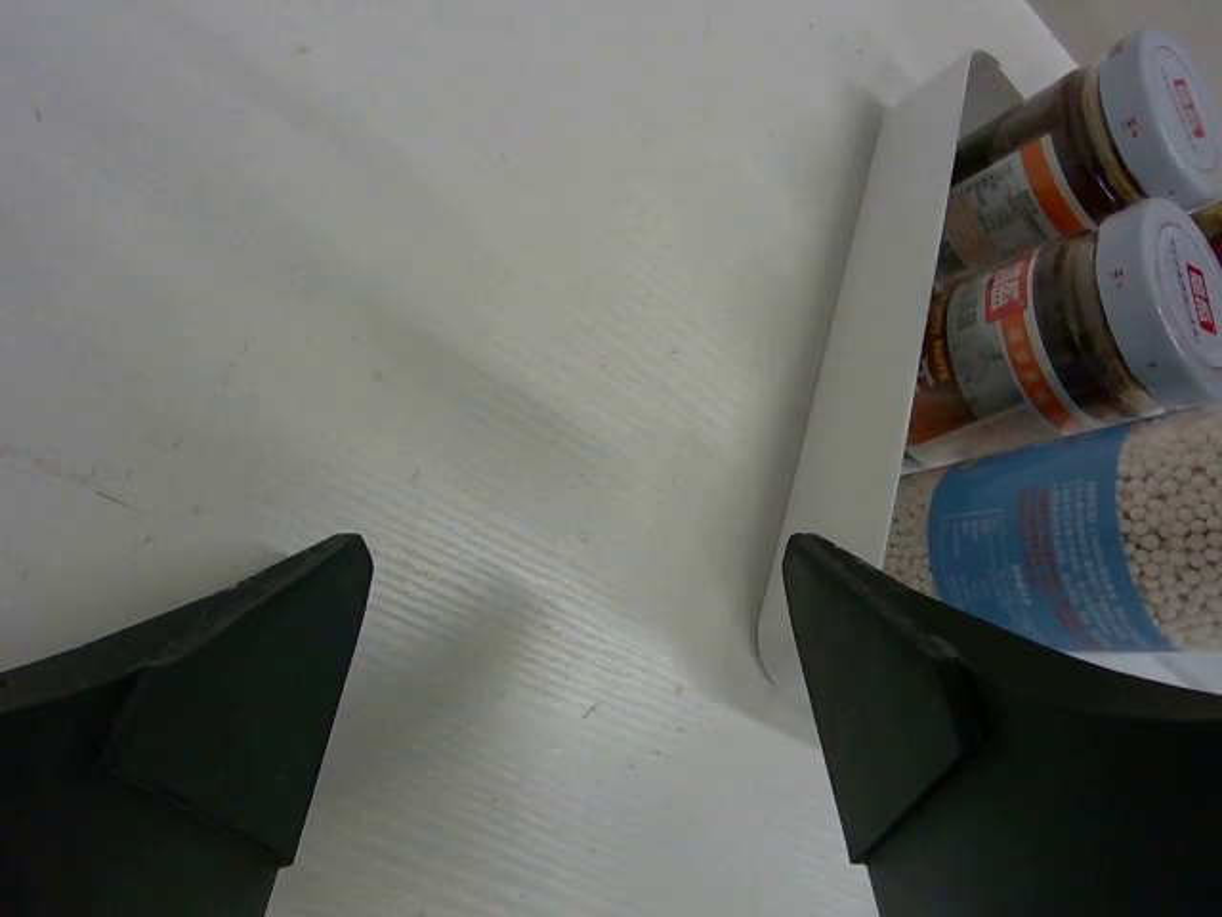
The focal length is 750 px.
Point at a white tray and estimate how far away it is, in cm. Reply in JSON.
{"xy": [842, 497], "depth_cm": 21.9}
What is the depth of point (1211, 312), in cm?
21.7
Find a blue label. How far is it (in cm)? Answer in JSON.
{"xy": [1024, 524], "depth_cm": 18.9}
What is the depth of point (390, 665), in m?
0.167
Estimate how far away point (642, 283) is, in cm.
23.2
